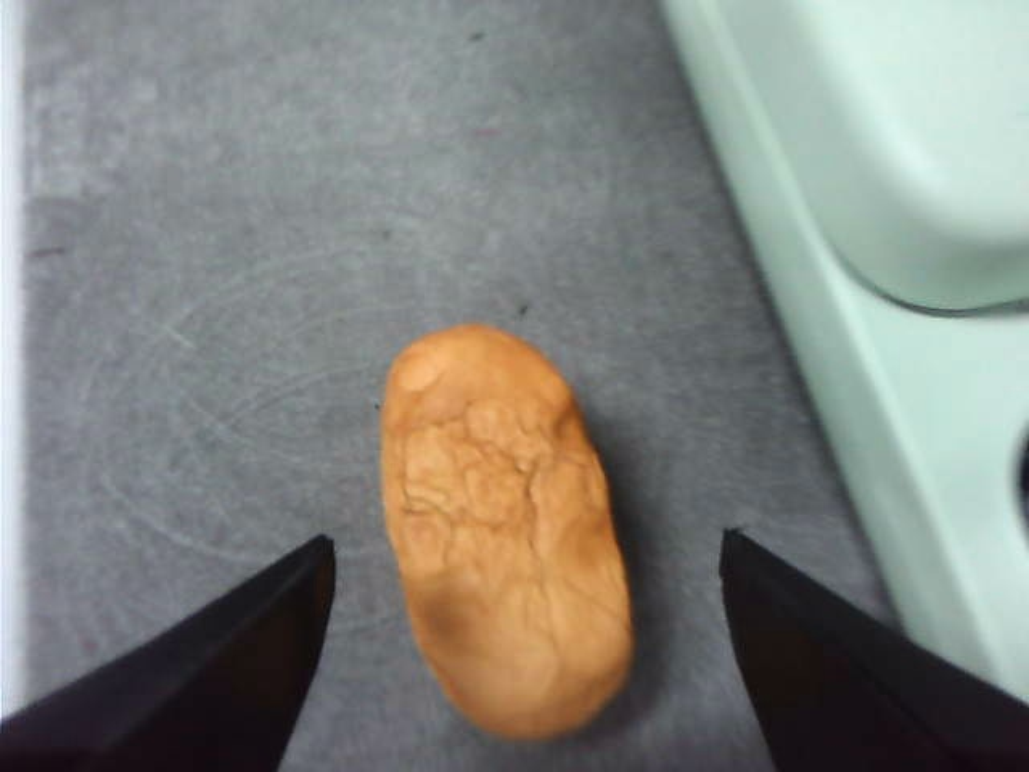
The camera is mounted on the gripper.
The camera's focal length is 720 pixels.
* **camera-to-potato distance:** 15.1 cm
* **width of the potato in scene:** 4.7 cm
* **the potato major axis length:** 8.9 cm
